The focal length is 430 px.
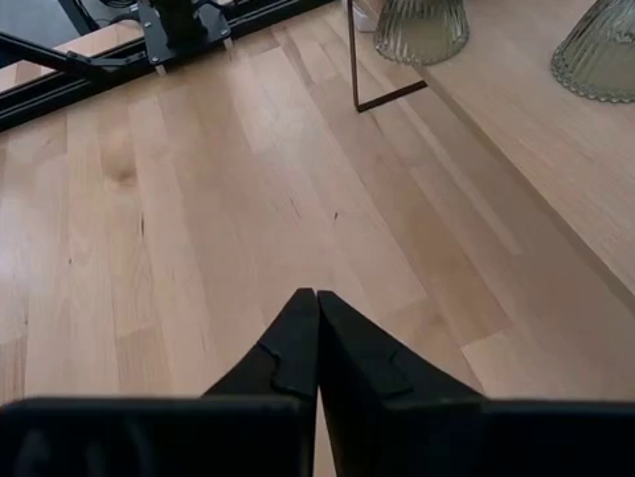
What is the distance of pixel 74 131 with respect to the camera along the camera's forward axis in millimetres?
574

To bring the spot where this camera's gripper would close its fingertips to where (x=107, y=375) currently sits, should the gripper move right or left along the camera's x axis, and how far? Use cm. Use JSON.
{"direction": "left", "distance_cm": 19.2}

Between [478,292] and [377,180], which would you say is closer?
[478,292]

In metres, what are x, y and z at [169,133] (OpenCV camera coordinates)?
(-0.193, -0.138, 0.541)

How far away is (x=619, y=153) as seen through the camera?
0.827 feet

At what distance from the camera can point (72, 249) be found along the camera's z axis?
0.459m

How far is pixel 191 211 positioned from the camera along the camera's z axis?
1.522ft

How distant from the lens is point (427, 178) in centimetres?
44.3

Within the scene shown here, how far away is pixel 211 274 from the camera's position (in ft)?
1.367

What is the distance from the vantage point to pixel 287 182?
18.41 inches

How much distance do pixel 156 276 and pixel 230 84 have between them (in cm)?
29.6

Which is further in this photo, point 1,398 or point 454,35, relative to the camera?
point 1,398

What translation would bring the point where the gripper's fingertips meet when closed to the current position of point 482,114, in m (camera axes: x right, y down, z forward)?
(0.104, -0.097, 0.173)

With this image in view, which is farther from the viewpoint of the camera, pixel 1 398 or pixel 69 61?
pixel 69 61

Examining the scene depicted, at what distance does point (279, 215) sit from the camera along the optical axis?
44.4 cm

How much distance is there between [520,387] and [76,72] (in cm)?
65.6

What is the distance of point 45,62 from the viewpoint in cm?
55.1

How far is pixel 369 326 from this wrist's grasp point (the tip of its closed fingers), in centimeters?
2.7

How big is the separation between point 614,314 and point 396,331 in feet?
0.535

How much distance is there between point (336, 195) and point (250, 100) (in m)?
0.202

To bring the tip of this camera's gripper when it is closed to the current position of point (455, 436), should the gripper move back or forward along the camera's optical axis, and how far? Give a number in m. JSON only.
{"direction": "back", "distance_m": 0.068}

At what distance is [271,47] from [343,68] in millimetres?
124

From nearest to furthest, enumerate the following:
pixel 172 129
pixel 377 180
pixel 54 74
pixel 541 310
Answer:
1. pixel 541 310
2. pixel 377 180
3. pixel 172 129
4. pixel 54 74

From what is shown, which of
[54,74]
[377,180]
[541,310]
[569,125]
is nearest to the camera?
[569,125]

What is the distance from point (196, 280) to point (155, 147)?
0.213 metres

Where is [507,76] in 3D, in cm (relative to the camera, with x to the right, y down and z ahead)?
(12.6, -10.9, 29.8)

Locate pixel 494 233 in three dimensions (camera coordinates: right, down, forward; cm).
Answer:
(15.7, -0.4, 40.0)
